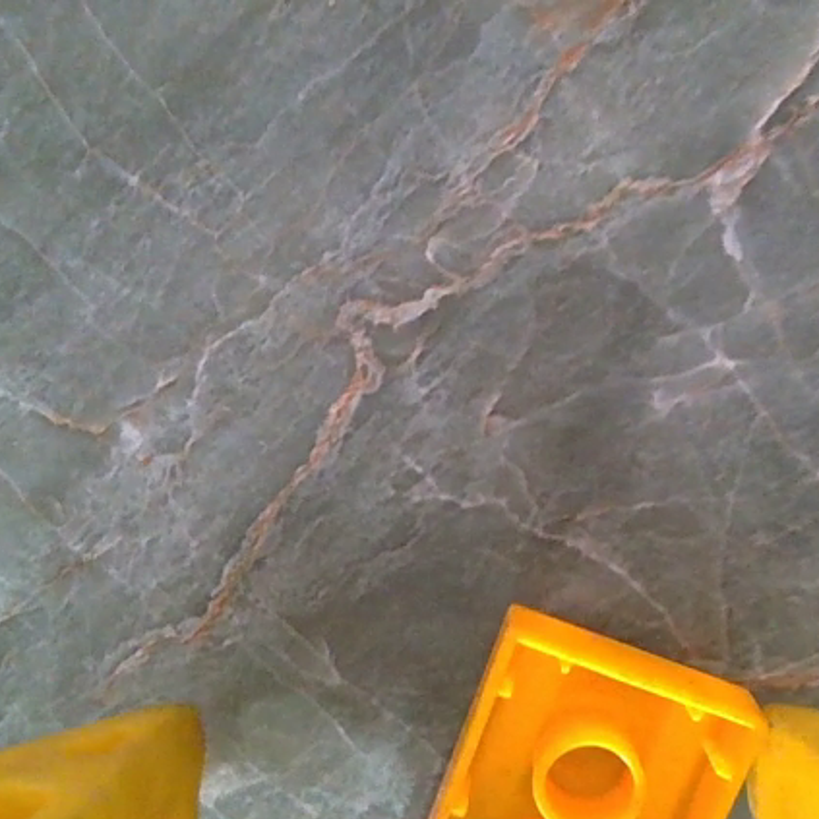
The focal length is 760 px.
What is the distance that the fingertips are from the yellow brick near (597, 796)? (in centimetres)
I'd put it at 1.6 centimetres.

